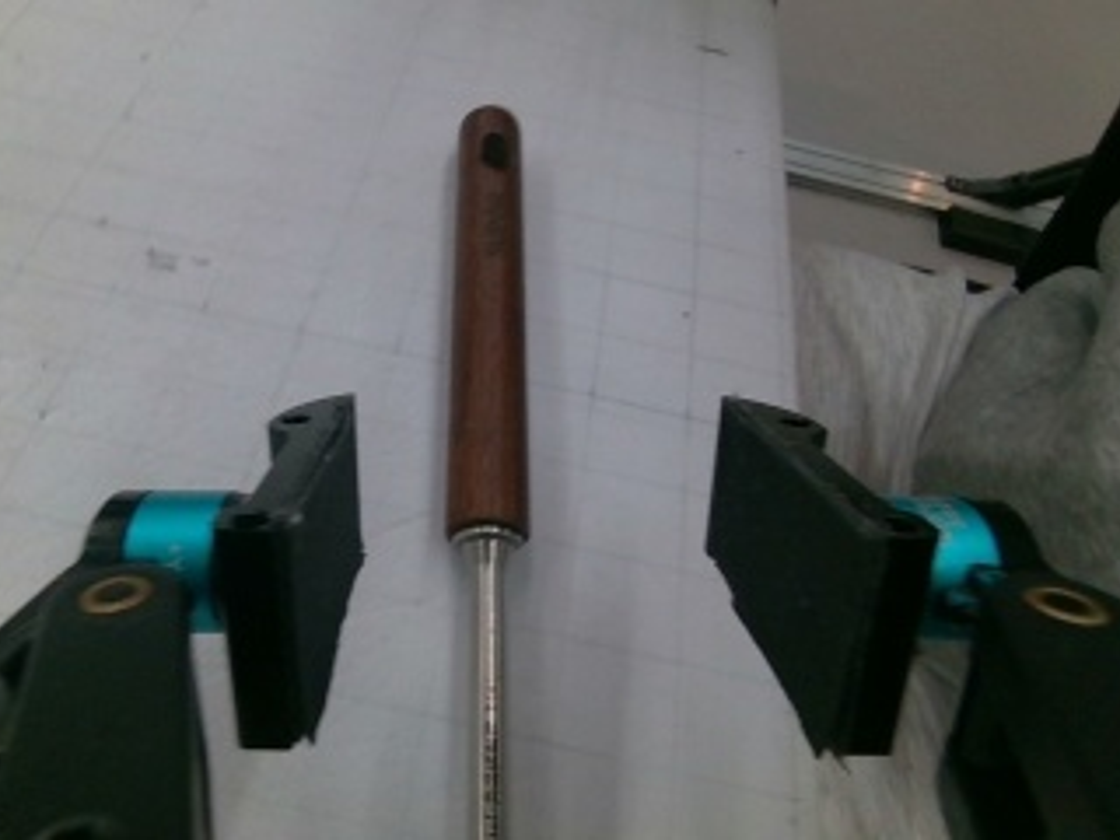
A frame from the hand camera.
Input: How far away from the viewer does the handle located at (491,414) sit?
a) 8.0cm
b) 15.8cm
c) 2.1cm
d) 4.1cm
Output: b)
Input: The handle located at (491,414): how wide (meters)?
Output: 0.016m.
